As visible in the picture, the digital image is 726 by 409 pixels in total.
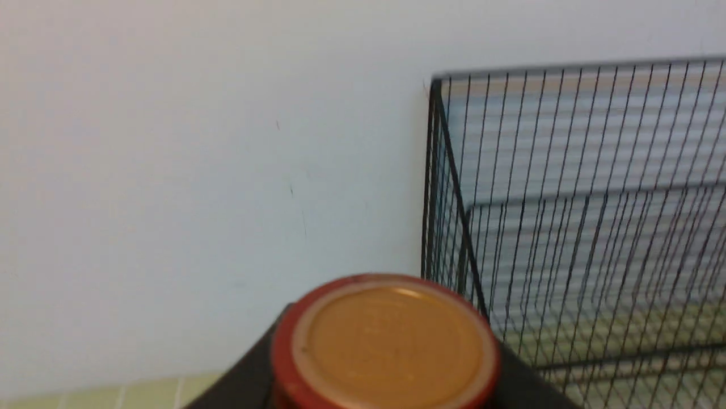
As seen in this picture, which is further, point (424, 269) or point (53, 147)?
point (424, 269)

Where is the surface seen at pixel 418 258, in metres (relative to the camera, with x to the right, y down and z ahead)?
(0.044, 0.040, 0.426)

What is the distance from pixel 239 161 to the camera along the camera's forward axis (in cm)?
34.3

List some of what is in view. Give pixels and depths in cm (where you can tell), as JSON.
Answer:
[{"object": "rack", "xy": [567, 199], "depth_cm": 41.9}, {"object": "red-rimmed cap", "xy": [386, 339]}]

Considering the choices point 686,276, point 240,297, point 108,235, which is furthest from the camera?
point 686,276

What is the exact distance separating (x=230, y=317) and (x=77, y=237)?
13.2 centimetres

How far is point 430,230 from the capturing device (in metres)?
0.40

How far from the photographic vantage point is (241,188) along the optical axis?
14.03 inches

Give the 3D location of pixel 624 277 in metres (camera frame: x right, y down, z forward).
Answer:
(0.245, 0.063, 0.488)

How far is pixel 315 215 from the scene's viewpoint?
38.4 centimetres

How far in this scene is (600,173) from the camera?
0.41m

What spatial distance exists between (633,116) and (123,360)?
456 mm

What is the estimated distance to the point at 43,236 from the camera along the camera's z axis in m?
0.35

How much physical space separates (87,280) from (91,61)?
168 millimetres

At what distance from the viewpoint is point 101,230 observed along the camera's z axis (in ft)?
1.17

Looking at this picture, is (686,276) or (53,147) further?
(686,276)

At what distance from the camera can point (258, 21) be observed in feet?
0.97

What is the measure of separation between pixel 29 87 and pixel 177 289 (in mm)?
174
